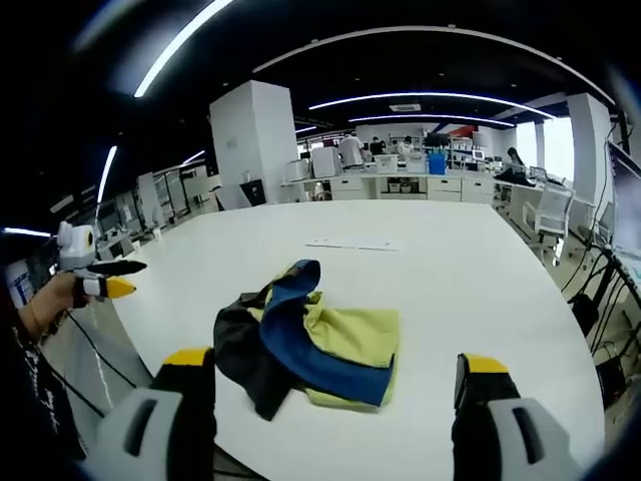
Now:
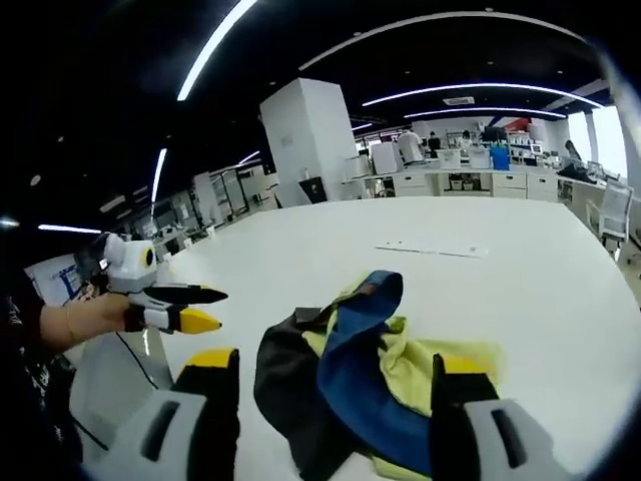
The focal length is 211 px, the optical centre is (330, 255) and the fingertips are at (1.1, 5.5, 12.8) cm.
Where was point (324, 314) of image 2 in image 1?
[263, 293]
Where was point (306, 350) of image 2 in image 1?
[251, 320]
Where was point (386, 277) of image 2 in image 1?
[307, 263]
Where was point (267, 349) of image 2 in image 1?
[221, 325]
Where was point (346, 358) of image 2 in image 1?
[278, 318]
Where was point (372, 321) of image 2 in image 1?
[296, 294]
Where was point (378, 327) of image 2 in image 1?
[300, 298]
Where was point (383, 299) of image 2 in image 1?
[305, 279]
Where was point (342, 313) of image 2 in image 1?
[275, 289]
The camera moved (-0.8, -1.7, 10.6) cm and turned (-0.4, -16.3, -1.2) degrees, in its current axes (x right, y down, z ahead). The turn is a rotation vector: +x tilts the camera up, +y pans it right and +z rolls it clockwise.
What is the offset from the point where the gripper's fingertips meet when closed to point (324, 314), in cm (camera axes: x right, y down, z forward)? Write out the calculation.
Same point in image 1: (263, 293)
Lens distortion: small
Without the rotation = (263, 293) rotated by (0.4, 16.3, 1.2) degrees = (324, 289)
Parallax in y = 289 − 314 = -25 px
Pixels from centre = 289 − 255 = 34 px
Depth = (focal length × move down − pixels from centre × move ahead) ÷ parallax = (211 × (-1.7) − 34 × 10.6) ÷ (-25) = (-358.7 − 360.4) ÷ (-25) = -719.1 ÷ (-25) = 28.8 cm
Right of the camera ≈ -1.0 cm
Down from the camera ≈ 8.3 cm
From the fingertips = (right, down, depth) − fingertips = (-1.0, 8.3, 28.8) − (1.1, 5.5, 12.8) = (-2.1, 2.8, 16.0) cm
If I closed now, would that point be between the fingertips? no
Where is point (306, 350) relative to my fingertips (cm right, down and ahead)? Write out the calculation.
Same point in image 1: (251, 320)
Lens distortion: small
Without the rotation = (251, 320) rotated by (0.4, 16.3, 1.2) degrees = (313, 313)
Parallax in y = 313 − 350 = -37 px
Pixels from centre = 313 − 255 = 58 px
Depth = (focal length × move down − pixels from centre × move ahead) ÷ parallax = (211 × (-1.7) − 58 × 10.6) ÷ (-37) = (-358.7 − 614.8) ÷ (-37) = -973.5 ÷ (-37) = 26.3 cm
Right of the camera ≈ -3.2 cm
Down from the camera ≈ 12.8 cm
From the fingertips = (right, down, depth) − fingertips = (-3.2, 12.8, 26.3) − (1.1, 5.5, 12.8) = (-4.3, 7.3, 13.5) cm
If I closed now, would that point be between the fingertips? no
